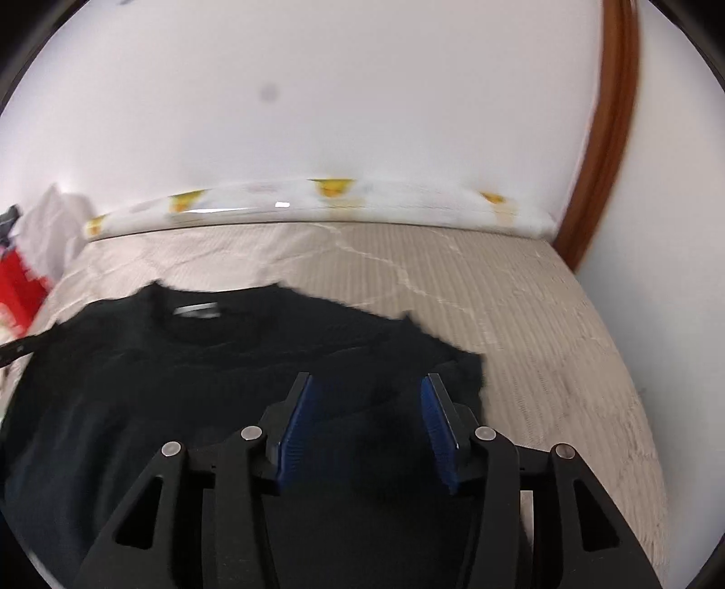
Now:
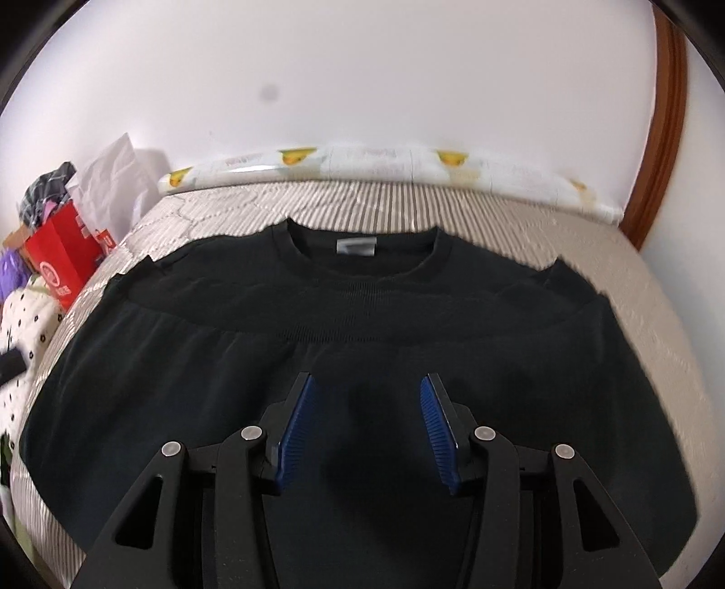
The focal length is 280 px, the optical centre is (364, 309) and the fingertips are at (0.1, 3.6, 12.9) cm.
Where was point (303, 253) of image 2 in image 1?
[156, 322]
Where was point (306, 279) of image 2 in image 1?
[153, 349]
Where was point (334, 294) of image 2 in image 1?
[165, 366]
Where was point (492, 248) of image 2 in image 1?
[342, 298]
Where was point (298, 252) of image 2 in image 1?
[151, 321]
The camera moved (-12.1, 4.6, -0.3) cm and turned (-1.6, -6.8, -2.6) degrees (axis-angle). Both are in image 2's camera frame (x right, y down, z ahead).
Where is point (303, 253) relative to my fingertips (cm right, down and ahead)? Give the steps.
Match in image 1: (156, 322)
Lens distortion: too large to triangulate
Depth by eye ≈ 25.2 cm
Right of the camera ≈ -5.6 cm
Down from the camera ≈ -5.2 cm
Offset = (right, down, depth) - fingertips = (-5.6, -5.2, 25.2) - (0.1, 3.6, 12.9) = (-5.7, -8.8, 12.3) cm
Is that point where the fingertips would close? no
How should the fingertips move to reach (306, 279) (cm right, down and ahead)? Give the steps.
Match in image 1: (153, 349)
Lens distortion: too large to triangulate
Depth by eye ≈ 23.2 cm
Right of the camera = (x - centre x) × depth / focal length = (306 - 364) × 23.2 / 280 = -4.8 cm
Down from the camera = (y - centre y) × depth / focal length = (279 - 309) × 23.2 / 280 = -2.5 cm
Offset = (right, down, depth) - fingertips = (-4.8, -2.5, 23.2) - (0.1, 3.6, 12.9) = (-4.9, -6.1, 10.3) cm
Is that point where the fingertips would close? no
